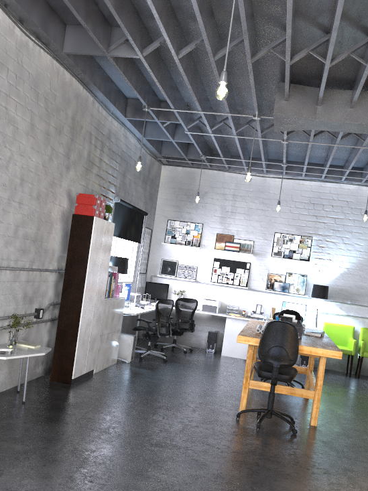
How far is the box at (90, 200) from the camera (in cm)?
726.7
